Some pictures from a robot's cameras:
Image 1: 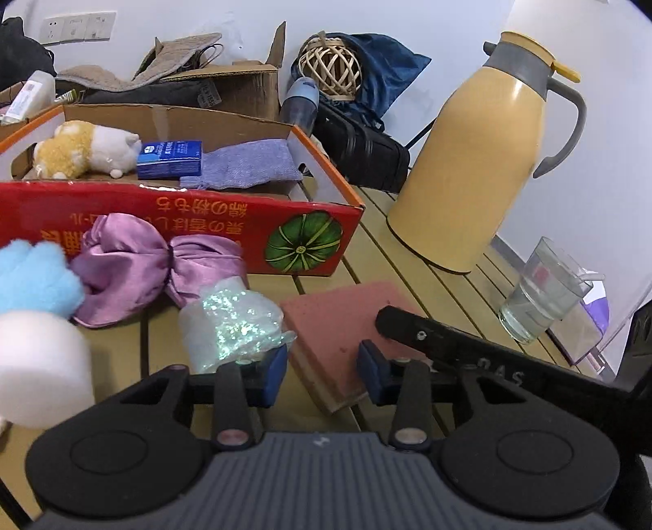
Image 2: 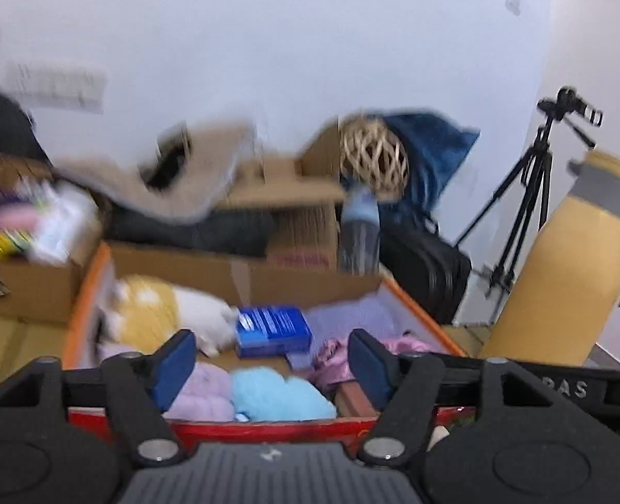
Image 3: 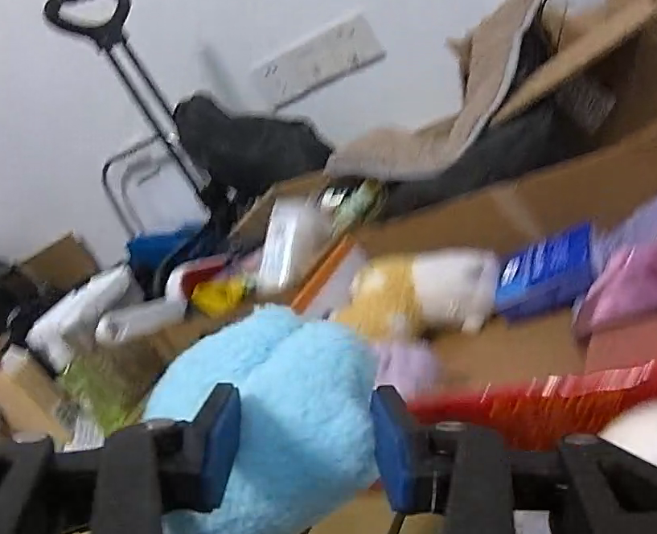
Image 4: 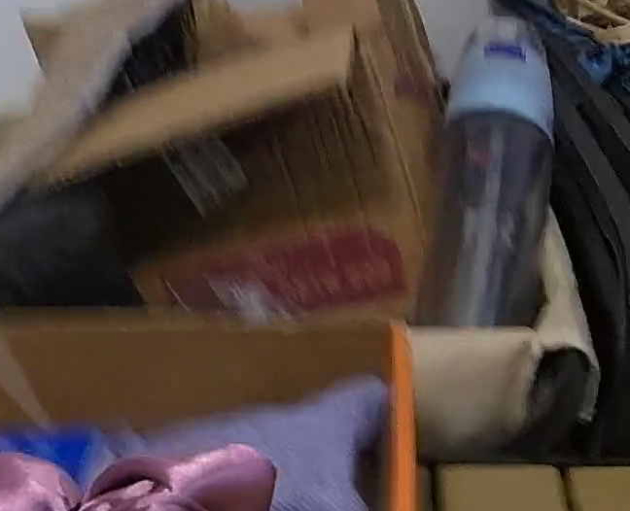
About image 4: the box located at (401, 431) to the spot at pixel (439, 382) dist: 4.6 inches
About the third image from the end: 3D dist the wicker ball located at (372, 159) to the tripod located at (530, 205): 21.3 inches
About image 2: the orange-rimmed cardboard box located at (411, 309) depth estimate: 16.5 inches
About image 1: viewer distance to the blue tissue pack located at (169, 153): 11.0 inches
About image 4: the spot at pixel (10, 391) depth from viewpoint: 11.9 inches
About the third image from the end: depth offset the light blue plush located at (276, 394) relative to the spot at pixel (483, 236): -40.8 inches
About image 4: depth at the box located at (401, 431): 8.7 inches
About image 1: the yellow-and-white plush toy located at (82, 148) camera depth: 8.6 inches
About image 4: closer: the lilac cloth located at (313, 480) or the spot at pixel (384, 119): the lilac cloth located at (313, 480)
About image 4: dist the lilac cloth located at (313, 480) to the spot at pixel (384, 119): 9.9 inches
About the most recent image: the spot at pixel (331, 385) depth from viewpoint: 10.9 inches
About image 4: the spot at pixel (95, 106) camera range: 17.0 inches
